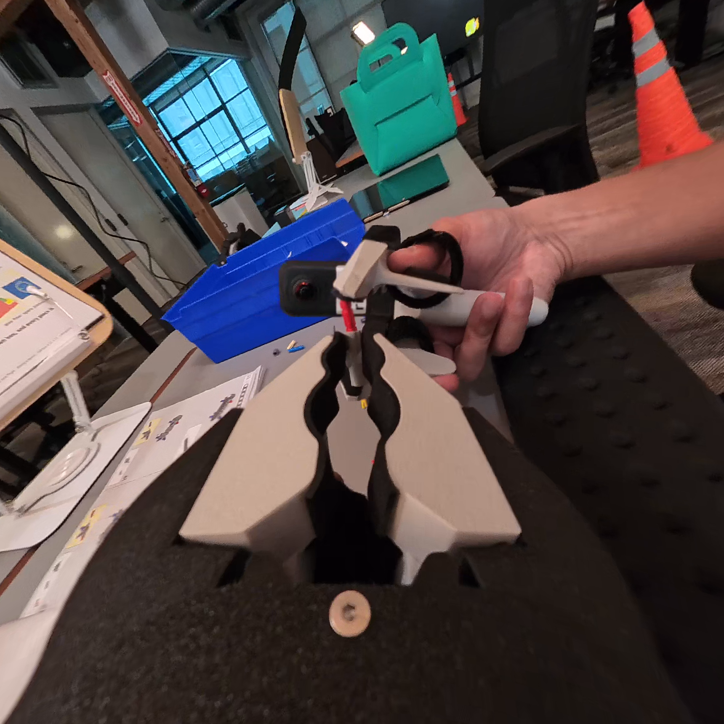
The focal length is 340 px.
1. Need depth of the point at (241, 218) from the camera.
I'd say 16.6 feet.
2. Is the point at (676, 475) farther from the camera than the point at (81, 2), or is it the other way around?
The point at (81, 2).
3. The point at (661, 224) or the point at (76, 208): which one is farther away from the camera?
The point at (76, 208) is the farther one.
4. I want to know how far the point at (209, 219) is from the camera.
13.7 feet from the camera.
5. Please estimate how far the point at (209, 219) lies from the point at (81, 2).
Around 8.9 feet, point to point.
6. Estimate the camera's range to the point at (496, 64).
Its depth is about 3.6 feet.
